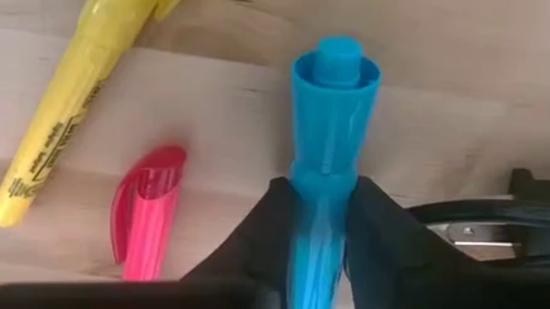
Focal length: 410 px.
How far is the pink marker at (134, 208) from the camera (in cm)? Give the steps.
Physical span ~ 1.7 cm
Edge pixels: (112, 204), (171, 217)
Apparent span = sqrt((171 - 112)**2 + (217 - 204)**2) = 60 px
Depth = focal length * physical span / apparent span = 410 * 1.7 / 60 = 11.6 cm
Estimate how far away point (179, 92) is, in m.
0.10
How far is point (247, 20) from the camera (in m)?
0.09
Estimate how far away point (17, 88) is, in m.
0.10
